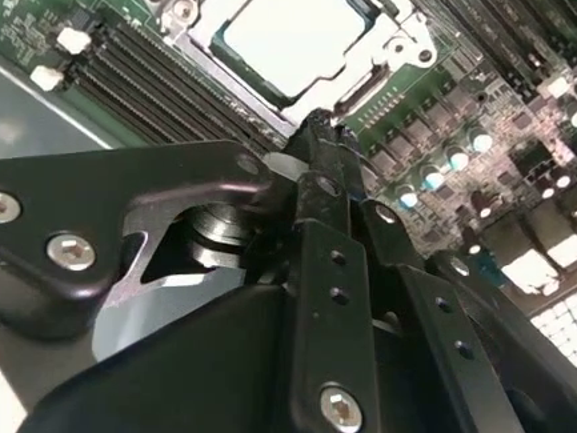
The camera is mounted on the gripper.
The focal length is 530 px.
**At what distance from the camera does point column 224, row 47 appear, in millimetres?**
205 mm

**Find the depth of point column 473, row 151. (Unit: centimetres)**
23.4 cm

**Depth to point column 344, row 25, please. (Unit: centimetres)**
19.5 cm

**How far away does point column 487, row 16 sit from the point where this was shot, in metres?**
0.197 m

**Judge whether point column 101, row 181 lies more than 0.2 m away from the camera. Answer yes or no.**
No

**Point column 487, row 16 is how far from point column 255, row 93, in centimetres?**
9.6 cm

